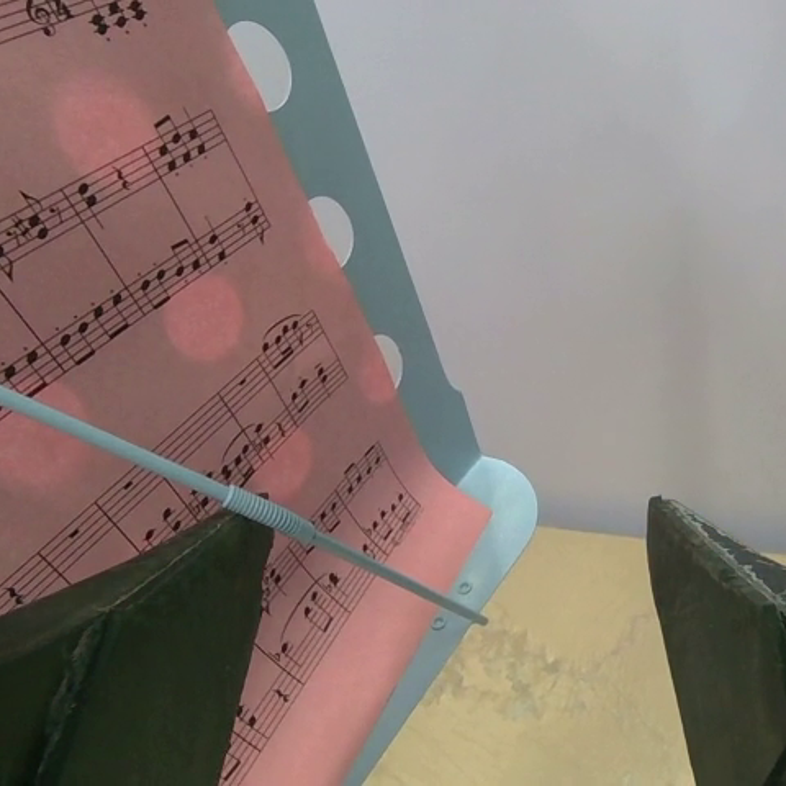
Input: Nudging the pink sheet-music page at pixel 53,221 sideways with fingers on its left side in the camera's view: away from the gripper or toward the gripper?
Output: toward the gripper
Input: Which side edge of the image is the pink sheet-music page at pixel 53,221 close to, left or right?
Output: left
